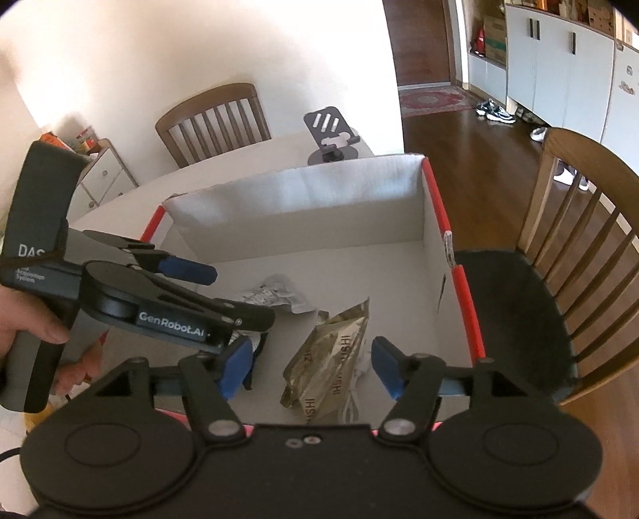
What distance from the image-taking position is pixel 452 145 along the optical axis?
1.682 metres

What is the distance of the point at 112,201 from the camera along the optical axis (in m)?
0.614

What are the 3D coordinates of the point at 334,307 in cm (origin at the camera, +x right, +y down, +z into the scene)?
(2.1, 3.3, 28.8)

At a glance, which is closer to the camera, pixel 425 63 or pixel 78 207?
pixel 78 207

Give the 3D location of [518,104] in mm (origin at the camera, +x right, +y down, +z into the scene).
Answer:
(1634, -1334, 1653)

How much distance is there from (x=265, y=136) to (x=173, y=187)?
667 mm

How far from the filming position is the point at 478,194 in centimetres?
137.8

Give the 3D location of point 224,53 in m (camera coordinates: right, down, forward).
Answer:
(-0.338, -0.838, 0.872)

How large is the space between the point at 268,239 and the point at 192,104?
100.2 cm

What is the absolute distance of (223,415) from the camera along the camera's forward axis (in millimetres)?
60

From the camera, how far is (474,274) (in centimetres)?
61.2

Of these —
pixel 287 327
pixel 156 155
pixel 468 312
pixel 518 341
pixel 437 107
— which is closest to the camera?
pixel 468 312

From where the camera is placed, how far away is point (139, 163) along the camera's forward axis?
1.178 m

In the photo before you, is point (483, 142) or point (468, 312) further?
point (483, 142)

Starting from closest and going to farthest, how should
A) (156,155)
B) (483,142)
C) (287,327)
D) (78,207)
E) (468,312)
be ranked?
(468,312)
(287,327)
(78,207)
(156,155)
(483,142)

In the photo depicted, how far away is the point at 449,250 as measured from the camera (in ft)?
0.582

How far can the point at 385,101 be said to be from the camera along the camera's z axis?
1.087 metres

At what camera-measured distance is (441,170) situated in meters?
1.550

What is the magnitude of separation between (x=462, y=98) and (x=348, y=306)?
2727 mm

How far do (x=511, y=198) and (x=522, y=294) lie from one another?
3.516 feet

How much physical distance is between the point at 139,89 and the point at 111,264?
1.228 m

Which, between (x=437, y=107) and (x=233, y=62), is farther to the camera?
(x=437, y=107)

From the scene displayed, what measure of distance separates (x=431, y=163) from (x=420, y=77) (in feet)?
4.726
